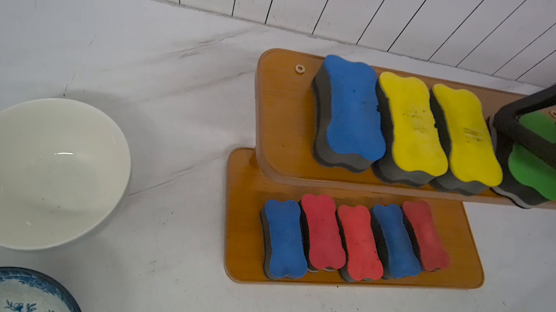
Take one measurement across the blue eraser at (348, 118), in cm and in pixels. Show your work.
Actual size: about 6.8 cm
Edge pixels: (348, 61), (349, 170)
Size in pixels = sqrt((349 - 348)^2 + (170 - 61)^2) = 109 px
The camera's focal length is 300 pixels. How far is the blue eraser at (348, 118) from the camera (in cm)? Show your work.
Distance from the camera = focal length * actual size / size in pixels = 300 * 6.8 / 109 = 18.7 cm
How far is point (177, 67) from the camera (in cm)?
37.0
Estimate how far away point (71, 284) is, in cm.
25.4
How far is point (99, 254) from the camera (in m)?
0.27
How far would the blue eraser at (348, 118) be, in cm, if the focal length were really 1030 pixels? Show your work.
Distance from the camera = focal length * actual size / size in pixels = 1030 * 6.8 / 109 = 64.3 cm
